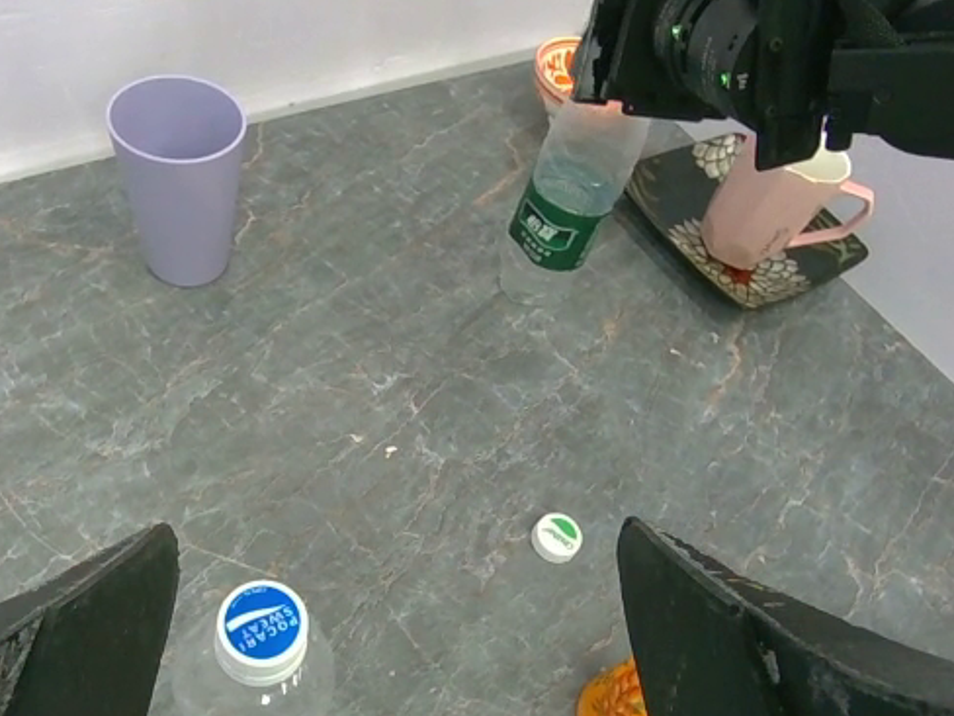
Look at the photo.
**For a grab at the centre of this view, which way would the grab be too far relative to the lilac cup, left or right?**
right

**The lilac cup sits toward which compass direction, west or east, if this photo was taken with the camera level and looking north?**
west

